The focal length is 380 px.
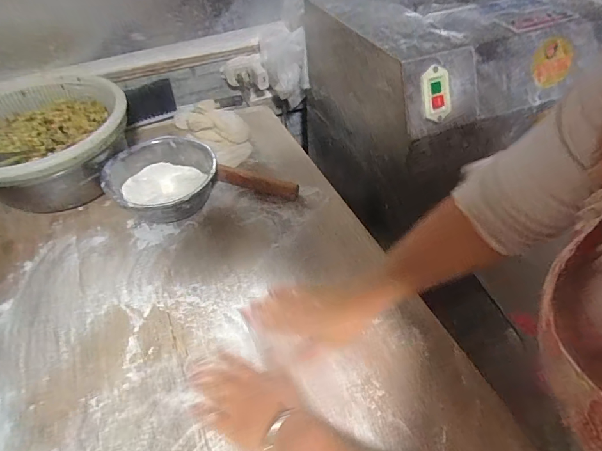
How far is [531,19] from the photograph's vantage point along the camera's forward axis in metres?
0.691

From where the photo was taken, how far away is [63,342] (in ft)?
1.712

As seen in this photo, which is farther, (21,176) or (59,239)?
(59,239)

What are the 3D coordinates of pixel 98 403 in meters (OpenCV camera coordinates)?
(-0.250, 0.220, 0.469)

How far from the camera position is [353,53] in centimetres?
69.3

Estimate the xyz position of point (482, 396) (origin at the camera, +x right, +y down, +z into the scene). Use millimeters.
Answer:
(225, 212, 460)

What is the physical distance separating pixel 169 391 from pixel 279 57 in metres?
0.705

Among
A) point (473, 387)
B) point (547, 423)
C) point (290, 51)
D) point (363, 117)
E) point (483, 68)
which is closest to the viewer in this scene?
point (473, 387)

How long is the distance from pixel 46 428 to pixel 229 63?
0.782 m

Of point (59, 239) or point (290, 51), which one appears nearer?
point (59, 239)

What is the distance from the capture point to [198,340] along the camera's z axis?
523 millimetres

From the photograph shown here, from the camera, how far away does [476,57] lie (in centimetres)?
62.1

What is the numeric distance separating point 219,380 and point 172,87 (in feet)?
2.217

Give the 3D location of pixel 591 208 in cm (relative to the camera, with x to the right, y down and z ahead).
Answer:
(21.7, -1.3, 28.2)

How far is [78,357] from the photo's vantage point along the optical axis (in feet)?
1.664

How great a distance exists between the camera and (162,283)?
1.937 feet

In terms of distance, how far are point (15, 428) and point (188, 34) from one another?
0.774 metres

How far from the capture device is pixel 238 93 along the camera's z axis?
0.944 meters

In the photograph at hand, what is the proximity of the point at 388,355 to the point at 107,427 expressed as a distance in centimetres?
35.8

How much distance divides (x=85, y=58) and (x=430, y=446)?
3.010 feet

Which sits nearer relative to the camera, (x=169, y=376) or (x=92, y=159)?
(x=169, y=376)

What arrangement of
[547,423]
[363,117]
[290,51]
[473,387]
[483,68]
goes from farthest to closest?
1. [290,51]
2. [363,117]
3. [483,68]
4. [547,423]
5. [473,387]

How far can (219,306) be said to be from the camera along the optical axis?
56.2 cm
